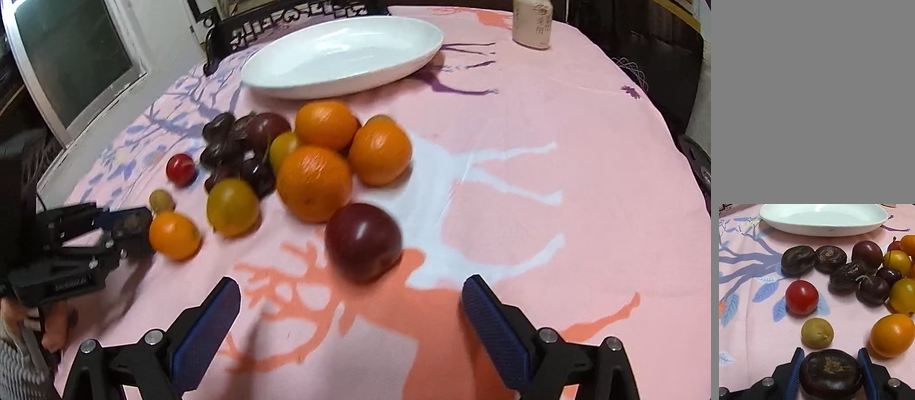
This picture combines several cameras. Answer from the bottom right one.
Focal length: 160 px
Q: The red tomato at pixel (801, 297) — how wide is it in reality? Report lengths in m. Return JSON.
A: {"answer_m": 0.030}
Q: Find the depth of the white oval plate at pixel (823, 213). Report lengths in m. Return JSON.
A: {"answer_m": 0.311}
